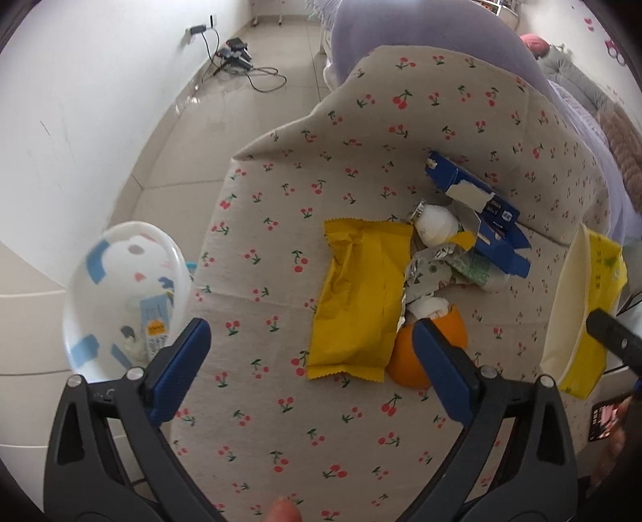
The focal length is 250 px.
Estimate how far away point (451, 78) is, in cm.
14.2
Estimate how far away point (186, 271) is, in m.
0.19
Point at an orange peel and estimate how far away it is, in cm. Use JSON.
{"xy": [407, 361], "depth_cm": 14.5}
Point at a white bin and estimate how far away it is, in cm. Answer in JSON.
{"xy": [120, 297], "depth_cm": 26.3}
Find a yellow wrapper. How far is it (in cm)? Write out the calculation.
Position in the image: (361, 301)
Endpoints: (320, 295), (403, 307)
Size in pixels = √((403 − 320)² + (307 − 295)²) = 84 px
Actual size ≈ 6.0 cm
Depth = focal length × actual size ÷ size in pixels = 250 × 6.0 ÷ 84 = 17.9 cm
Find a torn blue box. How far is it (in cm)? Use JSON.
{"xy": [478, 201], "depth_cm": 16.6}
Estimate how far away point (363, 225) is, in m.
0.19
